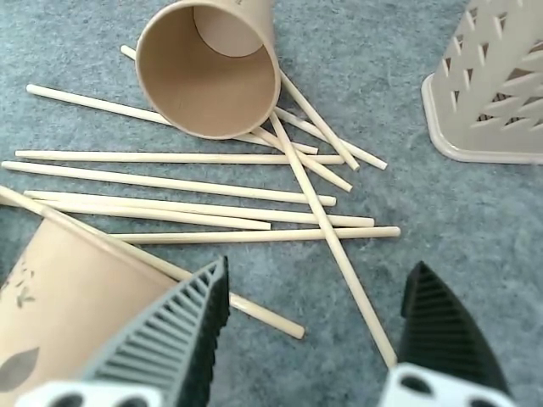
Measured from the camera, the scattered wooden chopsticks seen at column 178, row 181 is 21.5 centimeters away.
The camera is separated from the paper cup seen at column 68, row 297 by 12.4 centimeters.
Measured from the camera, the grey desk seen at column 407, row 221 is 21.1 centimeters away.
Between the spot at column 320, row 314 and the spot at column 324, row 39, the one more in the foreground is the spot at column 320, row 314.
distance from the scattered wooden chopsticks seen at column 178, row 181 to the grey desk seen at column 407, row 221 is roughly 12.9 centimeters
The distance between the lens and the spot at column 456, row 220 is 21.2 centimeters.
